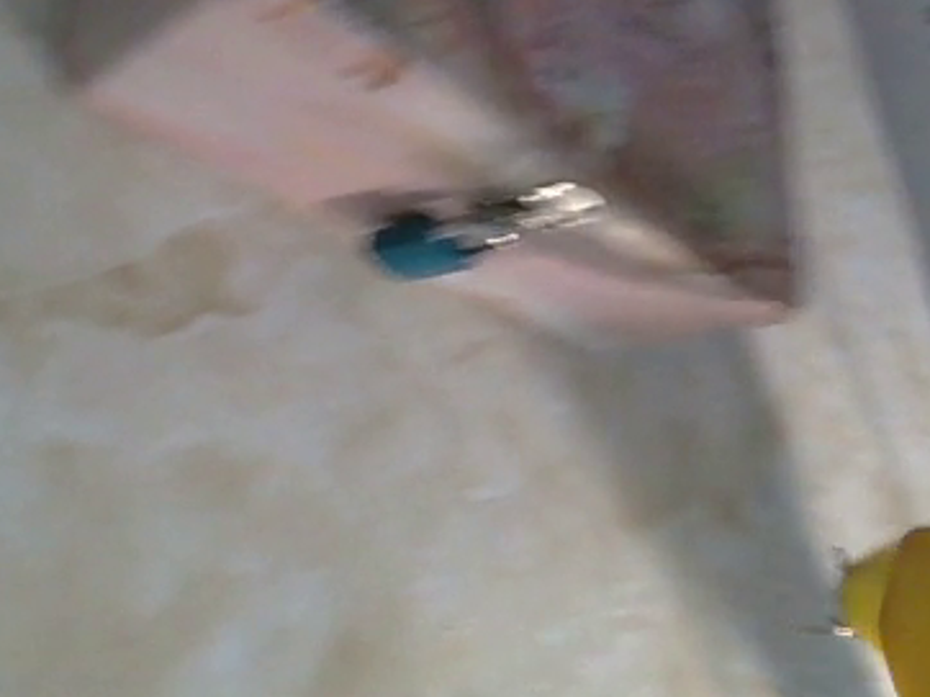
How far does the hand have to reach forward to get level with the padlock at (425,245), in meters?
0.196 meters along the approach axis.

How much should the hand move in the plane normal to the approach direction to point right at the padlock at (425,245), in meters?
You'd move 0.010 meters to the right and 0.071 meters down.

